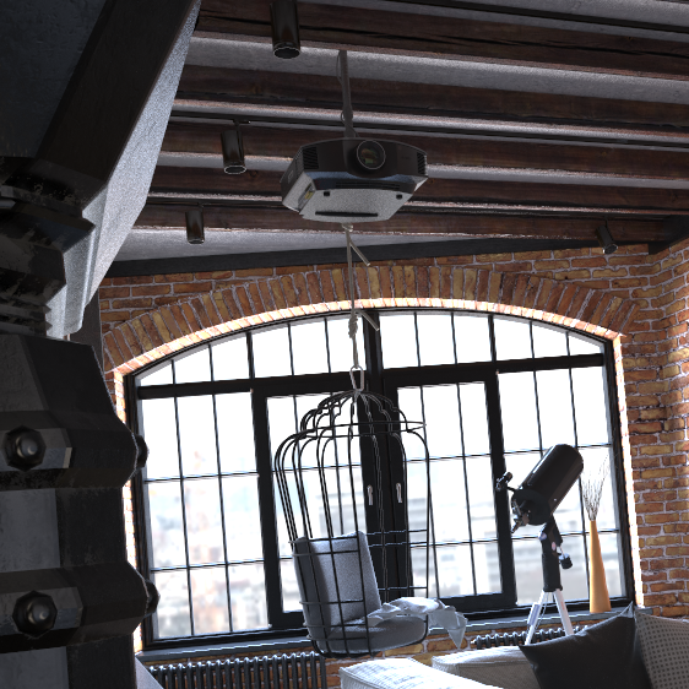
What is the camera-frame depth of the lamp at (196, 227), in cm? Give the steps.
Opposite edges: (194, 205), (196, 244)
Real size across the line of sight: about 18.7 cm
Size in the image = sqrt((196 - 194)^2 + (244 - 205)^2) = 39 px
Focal length: about 1090 px
Depth = focal length * real size / size in the image = 1090 * 18.7 / 39 = 522.6 cm
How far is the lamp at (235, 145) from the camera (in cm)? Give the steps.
Opposite edges: (235, 123), (240, 173)
Real size across the line of sight: about 19.5 cm
Size in the image = sqrt((240 - 235)^2 + (173 - 123)^2) = 50 px
Depth = focal length * real size / size in the image = 1090 * 19.5 / 50 = 425.1 cm
